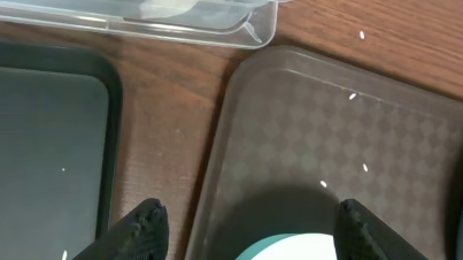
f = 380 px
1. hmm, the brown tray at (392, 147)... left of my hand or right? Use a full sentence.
With respect to the fingers, the brown tray at (392, 147) is located on the right.
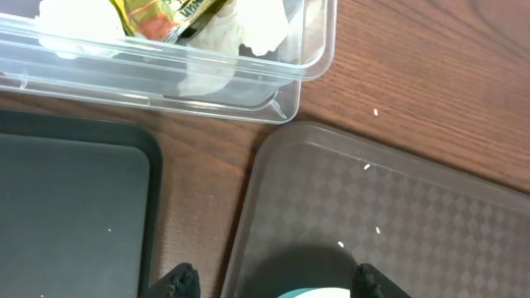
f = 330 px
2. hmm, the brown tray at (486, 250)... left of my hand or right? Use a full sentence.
With respect to the fingers, the brown tray at (486, 250) is located on the right.
